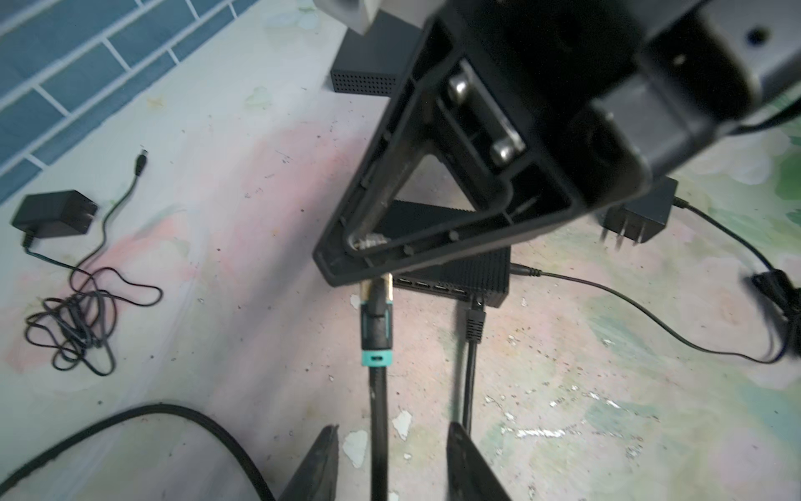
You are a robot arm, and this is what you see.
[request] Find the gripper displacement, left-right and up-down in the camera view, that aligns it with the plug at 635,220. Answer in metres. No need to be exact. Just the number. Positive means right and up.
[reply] [0.20, 0.02]
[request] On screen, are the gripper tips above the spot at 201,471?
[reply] yes
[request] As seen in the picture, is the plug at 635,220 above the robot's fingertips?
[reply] yes
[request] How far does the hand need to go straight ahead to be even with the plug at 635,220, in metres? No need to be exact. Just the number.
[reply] 0.16
